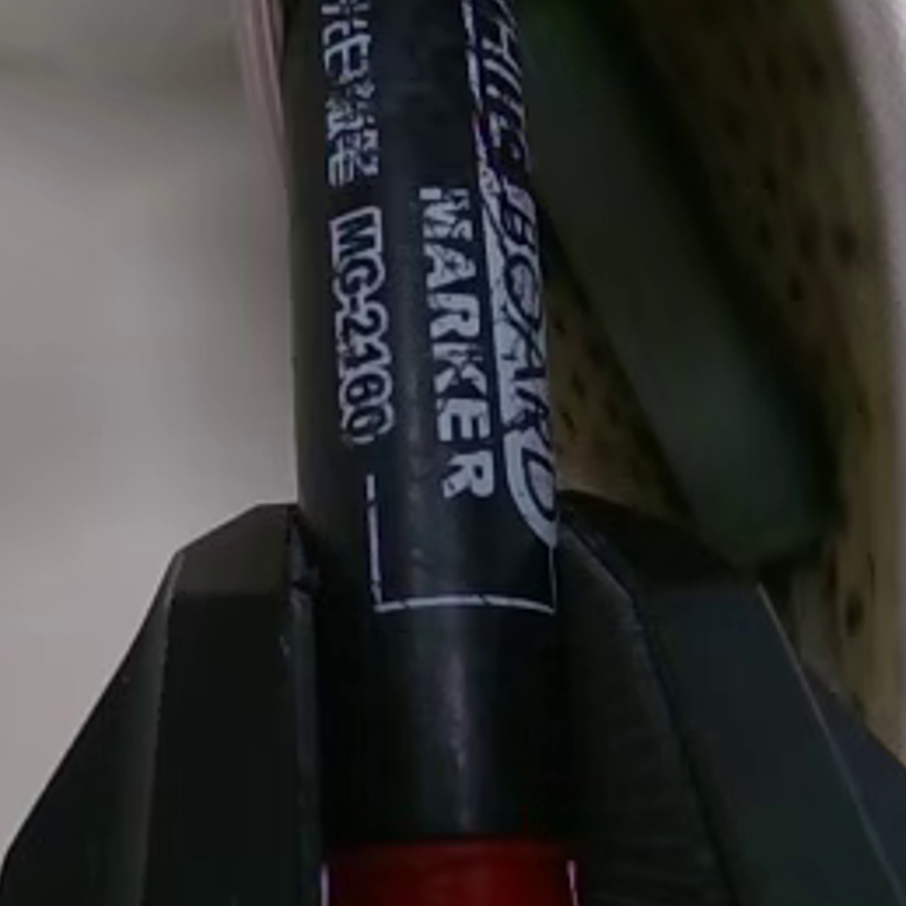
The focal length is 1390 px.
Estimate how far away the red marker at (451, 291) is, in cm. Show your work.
Physical size ≈ 1.8 cm
Endpoints: (297, 302), (541, 285)
Size in pixels = √((541 − 297)² + (302 − 285)²) = 245 px
Distance = focal length × physical size ÷ size in pixels = 1390 × 1.8 ÷ 245 = 10.2 cm
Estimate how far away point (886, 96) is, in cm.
12.3
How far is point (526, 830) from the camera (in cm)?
8.2
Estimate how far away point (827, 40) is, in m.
0.121
